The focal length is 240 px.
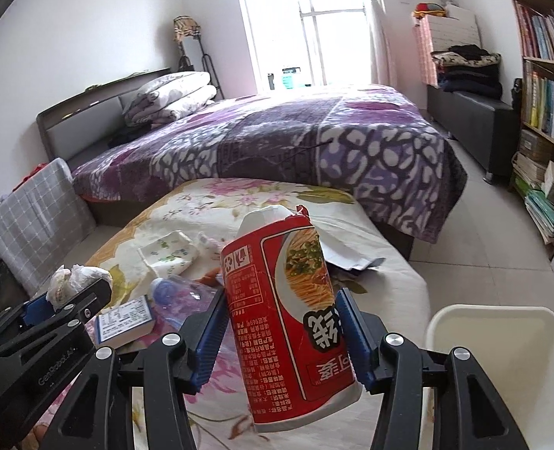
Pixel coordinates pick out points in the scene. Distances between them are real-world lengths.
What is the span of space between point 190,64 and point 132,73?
2.205 ft

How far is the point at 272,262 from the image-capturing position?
0.311 ft

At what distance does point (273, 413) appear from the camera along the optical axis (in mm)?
72

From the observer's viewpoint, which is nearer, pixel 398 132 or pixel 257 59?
pixel 398 132

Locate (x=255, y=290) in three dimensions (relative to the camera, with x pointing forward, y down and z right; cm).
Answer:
(9.2, 2.6, -0.9)

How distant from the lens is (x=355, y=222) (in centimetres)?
37.8

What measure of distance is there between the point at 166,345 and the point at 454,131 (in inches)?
70.74

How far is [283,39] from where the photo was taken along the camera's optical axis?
6.711 feet

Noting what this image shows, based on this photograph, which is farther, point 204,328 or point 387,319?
point 387,319

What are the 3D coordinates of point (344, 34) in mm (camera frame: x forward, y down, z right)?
(1783, -1946, 652)

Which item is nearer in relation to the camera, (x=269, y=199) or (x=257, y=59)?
(x=269, y=199)

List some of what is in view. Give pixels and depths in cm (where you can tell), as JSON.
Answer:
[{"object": "red instant-noodle carton", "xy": [288, 319], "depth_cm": 8.5}, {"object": "cream trash bin", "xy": [494, 374]}, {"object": "small blue-edged box", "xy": [125, 323], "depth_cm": 24.3}, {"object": "bookshelf", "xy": [553, 98]}]

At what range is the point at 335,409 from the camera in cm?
7.2

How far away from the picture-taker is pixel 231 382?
0.19 meters

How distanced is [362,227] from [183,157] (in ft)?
1.76

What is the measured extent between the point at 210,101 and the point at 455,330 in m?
2.37

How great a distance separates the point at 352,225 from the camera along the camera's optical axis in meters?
0.37

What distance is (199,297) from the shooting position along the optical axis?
22.9cm
